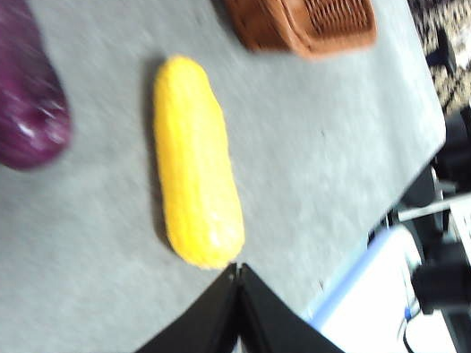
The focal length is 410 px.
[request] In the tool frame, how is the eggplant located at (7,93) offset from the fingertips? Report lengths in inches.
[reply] Move 3.8 in to the left, 2.0 in up and 2.4 in forward.
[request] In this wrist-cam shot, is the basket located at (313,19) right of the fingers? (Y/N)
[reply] Y
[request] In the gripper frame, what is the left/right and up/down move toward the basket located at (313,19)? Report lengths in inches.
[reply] Aligning the claw with the basket located at (313,19) in the gripper's frame takes 3.3 in to the right and 3.8 in up.
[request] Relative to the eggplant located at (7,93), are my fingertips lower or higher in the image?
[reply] The fingertips are lower in the image.
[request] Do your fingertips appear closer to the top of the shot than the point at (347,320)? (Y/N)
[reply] Y.
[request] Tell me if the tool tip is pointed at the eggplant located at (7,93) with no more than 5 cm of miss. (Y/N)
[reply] N
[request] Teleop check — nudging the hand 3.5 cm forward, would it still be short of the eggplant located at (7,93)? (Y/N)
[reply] Y
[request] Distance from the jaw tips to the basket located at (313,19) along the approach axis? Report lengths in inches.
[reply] 14.8 in more.
